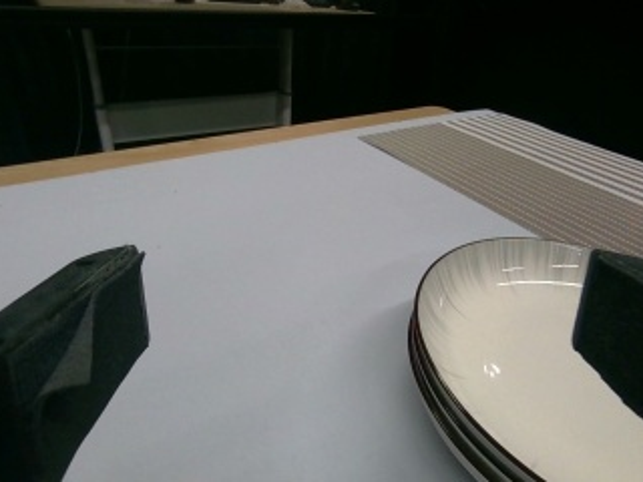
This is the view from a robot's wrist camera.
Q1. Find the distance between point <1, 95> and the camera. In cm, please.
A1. 132.8 centimetres

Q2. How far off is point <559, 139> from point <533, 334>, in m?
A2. 0.439 metres

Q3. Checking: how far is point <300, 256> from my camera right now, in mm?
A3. 322 millimetres

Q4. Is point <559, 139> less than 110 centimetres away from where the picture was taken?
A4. yes

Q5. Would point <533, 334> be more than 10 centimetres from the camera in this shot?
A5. yes

